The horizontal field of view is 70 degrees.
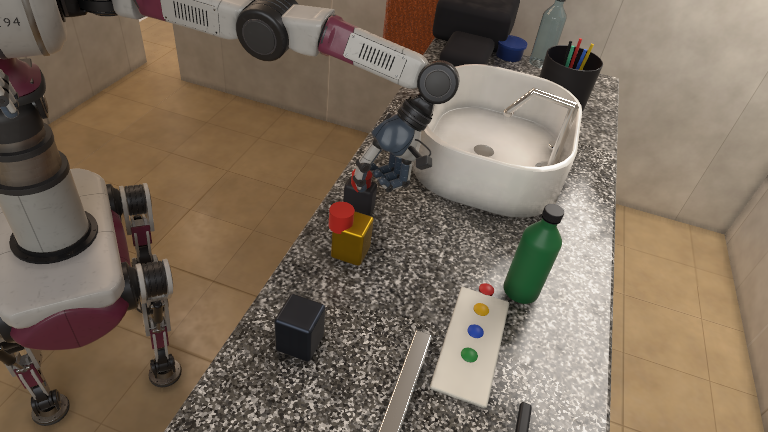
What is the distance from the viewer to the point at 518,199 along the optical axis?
1.121 m

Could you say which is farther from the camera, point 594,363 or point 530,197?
point 530,197

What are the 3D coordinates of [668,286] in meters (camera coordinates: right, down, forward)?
(1.182, 0.293, 2.276)

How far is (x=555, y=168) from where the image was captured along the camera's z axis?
1086 mm

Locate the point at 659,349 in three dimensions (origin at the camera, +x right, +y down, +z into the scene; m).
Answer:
(1.020, 0.494, 2.027)

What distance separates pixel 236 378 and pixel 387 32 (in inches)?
69.91

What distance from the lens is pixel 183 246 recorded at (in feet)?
7.061

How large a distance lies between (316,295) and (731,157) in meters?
2.155

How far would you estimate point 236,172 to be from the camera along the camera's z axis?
8.283ft

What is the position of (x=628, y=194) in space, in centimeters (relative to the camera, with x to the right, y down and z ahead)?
(116.3, -10.2, 260.5)

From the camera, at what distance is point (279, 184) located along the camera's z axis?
2.494m

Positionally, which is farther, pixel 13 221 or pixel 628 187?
pixel 628 187

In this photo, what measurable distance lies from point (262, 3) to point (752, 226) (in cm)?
229.0

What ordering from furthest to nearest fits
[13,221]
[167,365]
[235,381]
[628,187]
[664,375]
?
[628,187]
[664,375]
[167,365]
[13,221]
[235,381]

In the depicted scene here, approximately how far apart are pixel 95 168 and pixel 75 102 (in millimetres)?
552

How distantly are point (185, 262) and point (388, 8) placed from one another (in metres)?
1.280

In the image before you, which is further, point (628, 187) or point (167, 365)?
point (628, 187)

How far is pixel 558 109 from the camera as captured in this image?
1.370 metres

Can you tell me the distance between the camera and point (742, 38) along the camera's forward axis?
6.735 feet

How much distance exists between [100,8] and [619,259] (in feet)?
6.987

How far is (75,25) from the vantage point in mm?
2619

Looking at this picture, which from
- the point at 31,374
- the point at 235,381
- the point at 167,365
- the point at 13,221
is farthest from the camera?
the point at 167,365

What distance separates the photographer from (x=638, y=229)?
8.301ft
